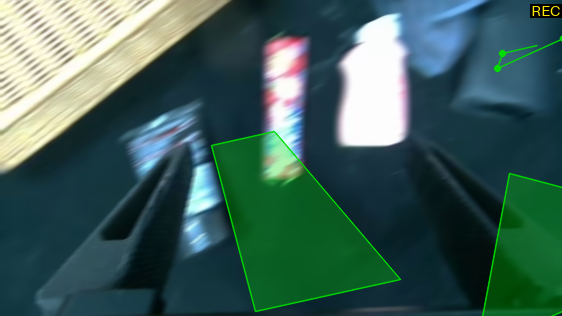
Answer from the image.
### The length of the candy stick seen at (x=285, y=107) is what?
13.4cm.

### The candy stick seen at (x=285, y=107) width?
3.6cm.

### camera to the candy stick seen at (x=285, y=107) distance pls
26.0cm.

